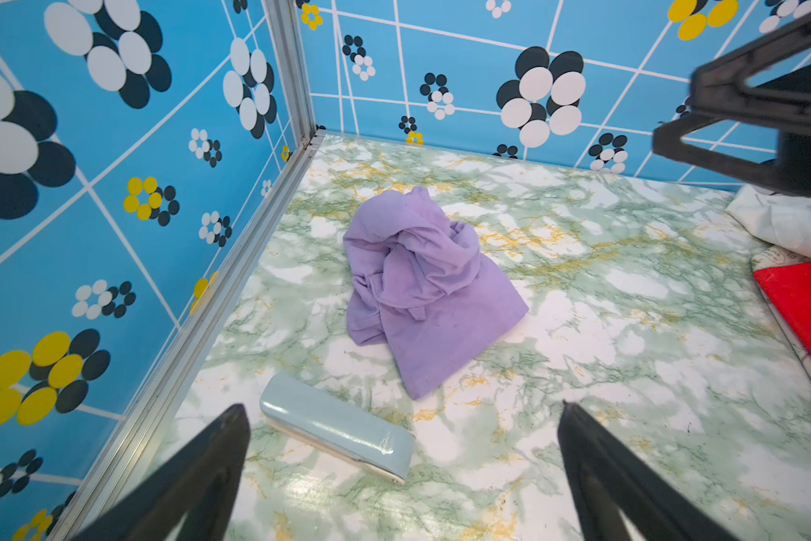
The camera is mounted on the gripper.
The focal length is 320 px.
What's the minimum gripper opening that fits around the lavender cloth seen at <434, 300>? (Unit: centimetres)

About 19.3 centimetres.

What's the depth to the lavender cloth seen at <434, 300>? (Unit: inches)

About 15.6 inches.

